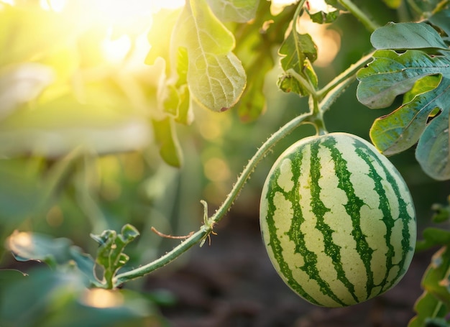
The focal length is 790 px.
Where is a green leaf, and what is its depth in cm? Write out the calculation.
Position in the image: (50, 252)
Edges: (7, 238), (93, 266)
Size in the image = sqrt((93 - 7)^2 + (266 - 238)^2) = 90 px
Physical size: about 7.2 cm
Depth = focal length * physical size / size in the image = 790 * 7.2 / 90 = 63.2 cm
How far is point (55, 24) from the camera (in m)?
0.72
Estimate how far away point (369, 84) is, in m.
0.51
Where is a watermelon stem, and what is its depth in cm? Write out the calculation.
Position in the image: (221, 210)
Edges: (113, 286), (311, 112)
Size in the image = sqrt((311 - 113)^2 + (286 - 112)^2) = 264 px
Physical size: about 18.2 cm
Depth = focal length * physical size / size in the image = 790 * 18.2 / 264 = 54.5 cm
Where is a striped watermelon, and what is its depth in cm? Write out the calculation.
Position in the image: (337, 220)
Edges: (313, 137), (361, 301)
Size in the image = sqrt((361 - 313)^2 + (301 - 137)^2) = 171 px
Physical size: about 11.7 cm
Depth = focal length * physical size / size in the image = 790 * 11.7 / 171 = 54.1 cm
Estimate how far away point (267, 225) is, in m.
0.56
